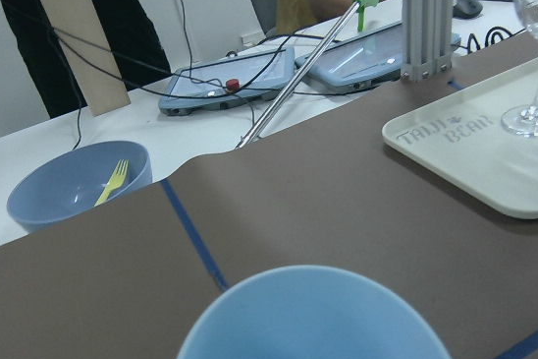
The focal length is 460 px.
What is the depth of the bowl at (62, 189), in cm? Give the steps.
True size ≈ 21.8 cm
Edge pixels: (8, 210), (147, 151)
Size in pixels = √((147 - 8)² + (210 - 151)²) = 151 px
Distance from the camera = focal length · true size / size in pixels = 460 · 21.8 / 151 = 66.4 cm
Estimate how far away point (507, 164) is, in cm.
50.2
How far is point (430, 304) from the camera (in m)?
0.370
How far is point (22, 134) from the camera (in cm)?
108.1
